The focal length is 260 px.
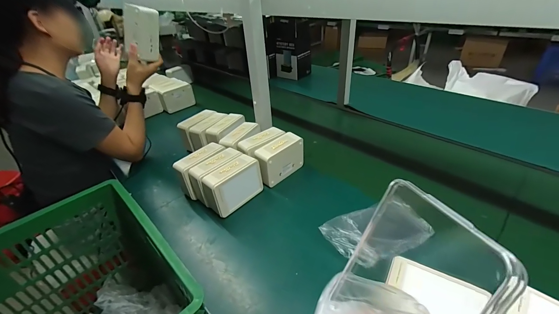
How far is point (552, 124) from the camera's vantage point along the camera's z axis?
0.912 meters

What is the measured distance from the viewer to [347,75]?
3.336 feet

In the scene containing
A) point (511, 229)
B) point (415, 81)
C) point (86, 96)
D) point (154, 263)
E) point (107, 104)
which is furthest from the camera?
point (415, 81)

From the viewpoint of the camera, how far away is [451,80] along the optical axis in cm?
180.4

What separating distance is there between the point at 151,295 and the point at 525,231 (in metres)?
0.922

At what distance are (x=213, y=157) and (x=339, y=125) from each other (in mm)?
622

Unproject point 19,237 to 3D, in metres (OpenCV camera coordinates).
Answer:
(-0.598, 0.186, 0.597)

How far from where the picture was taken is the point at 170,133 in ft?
3.700

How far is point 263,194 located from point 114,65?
0.679 m

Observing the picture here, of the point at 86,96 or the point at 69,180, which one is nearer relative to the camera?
the point at 86,96

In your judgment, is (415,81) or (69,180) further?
(415,81)

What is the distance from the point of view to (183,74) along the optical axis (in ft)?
4.400

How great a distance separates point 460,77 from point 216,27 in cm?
161.7

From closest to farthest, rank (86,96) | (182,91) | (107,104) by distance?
(86,96) → (107,104) → (182,91)

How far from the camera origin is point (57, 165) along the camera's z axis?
735 mm

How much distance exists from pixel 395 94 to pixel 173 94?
109.1 centimetres

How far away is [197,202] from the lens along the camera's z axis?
675mm

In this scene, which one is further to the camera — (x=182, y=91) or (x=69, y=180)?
(x=182, y=91)

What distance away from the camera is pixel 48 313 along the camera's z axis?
2.225 feet

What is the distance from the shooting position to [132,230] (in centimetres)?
76.0

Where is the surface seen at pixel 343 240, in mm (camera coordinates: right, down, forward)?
(128, 166, 517)

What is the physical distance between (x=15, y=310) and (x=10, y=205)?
15.13 inches

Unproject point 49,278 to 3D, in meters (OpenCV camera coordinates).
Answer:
(-0.650, 0.343, 0.733)
